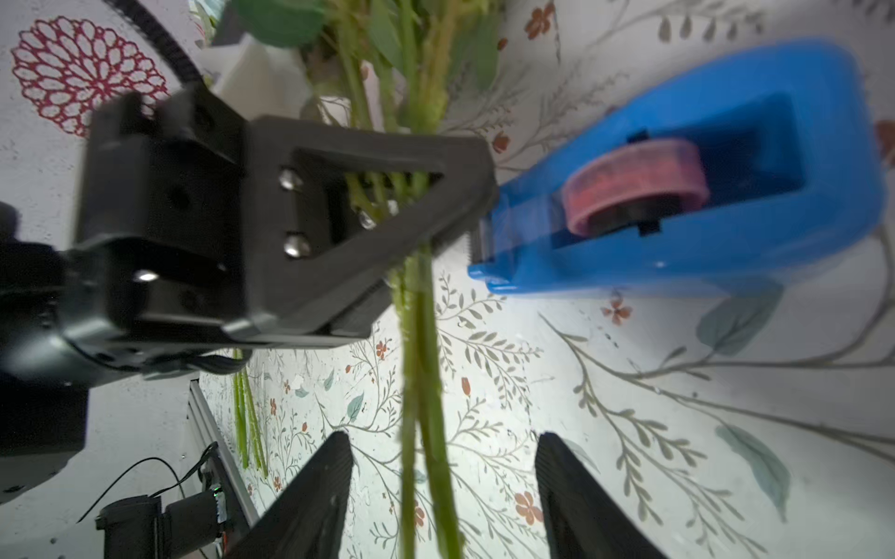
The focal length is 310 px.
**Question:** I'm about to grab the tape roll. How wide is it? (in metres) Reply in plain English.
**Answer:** 0.020 m

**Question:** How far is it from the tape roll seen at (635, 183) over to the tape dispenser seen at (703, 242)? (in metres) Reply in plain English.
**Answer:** Looks like 0.022 m.

